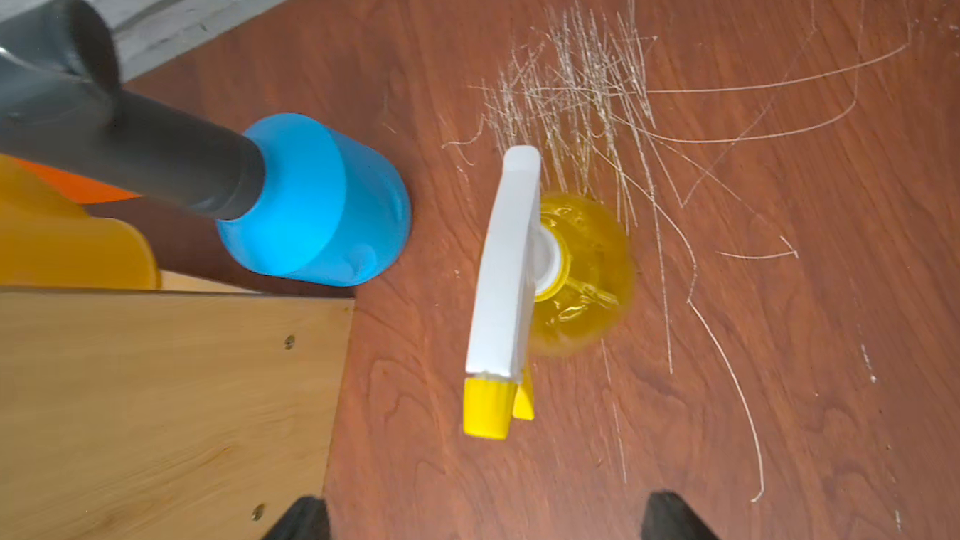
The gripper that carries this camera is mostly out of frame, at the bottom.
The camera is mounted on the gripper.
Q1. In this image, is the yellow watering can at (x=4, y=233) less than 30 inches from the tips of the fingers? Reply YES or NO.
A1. YES

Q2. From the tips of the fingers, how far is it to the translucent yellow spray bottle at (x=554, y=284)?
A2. 4.2 inches in a straight line.

